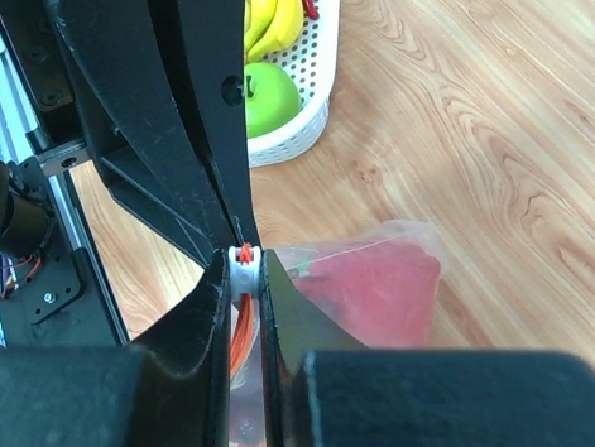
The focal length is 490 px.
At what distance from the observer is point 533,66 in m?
0.439

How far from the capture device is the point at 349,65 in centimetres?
49.1

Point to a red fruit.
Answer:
[378,287]

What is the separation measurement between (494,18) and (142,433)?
0.514 meters

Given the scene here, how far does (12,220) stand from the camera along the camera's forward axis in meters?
0.458

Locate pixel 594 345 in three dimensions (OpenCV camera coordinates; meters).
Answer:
(0.207, 0.085, 0.366)

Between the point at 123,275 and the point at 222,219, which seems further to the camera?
the point at 123,275

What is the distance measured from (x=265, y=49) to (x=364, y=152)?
14.2 centimetres

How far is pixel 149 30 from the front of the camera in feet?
0.374

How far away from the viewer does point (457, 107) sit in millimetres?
447

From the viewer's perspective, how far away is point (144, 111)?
0.127m

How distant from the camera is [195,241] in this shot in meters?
0.174

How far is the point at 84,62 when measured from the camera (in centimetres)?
11.0

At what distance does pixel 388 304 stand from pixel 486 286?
0.084 metres

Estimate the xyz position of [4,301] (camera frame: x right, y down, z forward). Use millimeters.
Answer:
(-320, 86, 509)

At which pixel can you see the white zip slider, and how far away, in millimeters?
(246, 264), 134 millimeters

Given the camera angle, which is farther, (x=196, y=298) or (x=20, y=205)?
(x=20, y=205)

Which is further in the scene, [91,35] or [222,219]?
[222,219]
